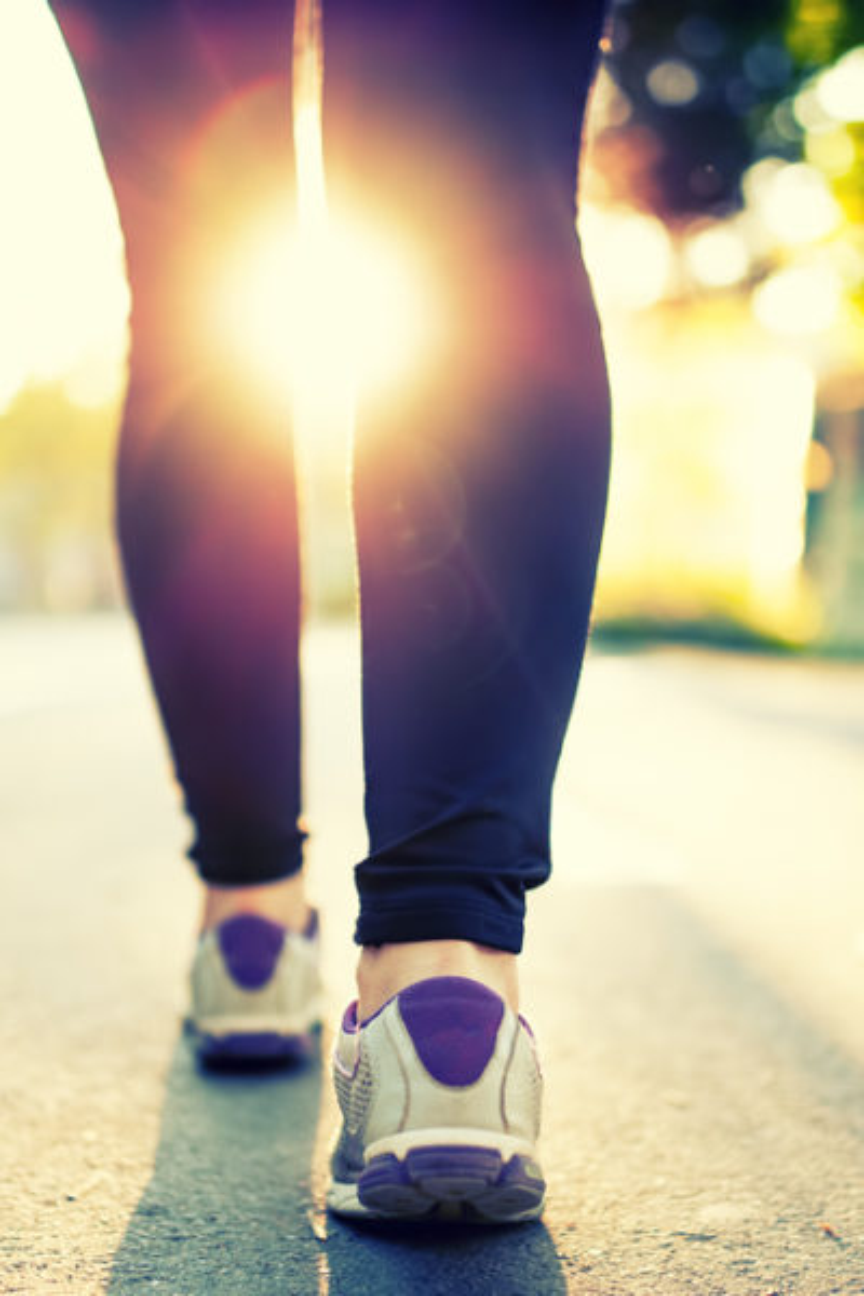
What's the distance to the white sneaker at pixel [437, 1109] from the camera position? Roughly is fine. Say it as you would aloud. nine hundred twenty-four millimetres
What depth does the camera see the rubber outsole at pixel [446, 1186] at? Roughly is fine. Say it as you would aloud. nine hundred five millimetres
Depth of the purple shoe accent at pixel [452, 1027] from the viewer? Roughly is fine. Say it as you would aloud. nine hundred forty-two millimetres
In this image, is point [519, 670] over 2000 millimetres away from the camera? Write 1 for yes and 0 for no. 0
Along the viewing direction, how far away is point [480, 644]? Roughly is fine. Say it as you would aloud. nine hundred ninety-two millimetres
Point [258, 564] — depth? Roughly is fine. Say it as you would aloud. one thousand two hundred twenty millimetres
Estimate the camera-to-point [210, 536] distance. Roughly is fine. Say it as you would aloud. one thousand two hundred four millimetres
